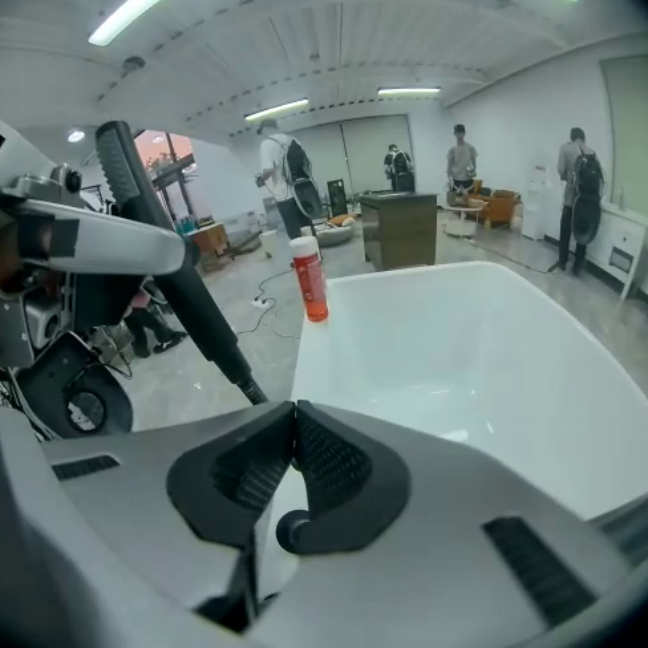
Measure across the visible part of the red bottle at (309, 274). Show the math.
Real span ≈ 21.5 cm
Endpoints: (302, 236), (319, 320)
Span in pixels = √((319 - 302)² + (320 - 236)²) = 86 px
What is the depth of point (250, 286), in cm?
243.6
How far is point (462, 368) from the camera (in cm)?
69.8
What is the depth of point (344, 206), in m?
4.502
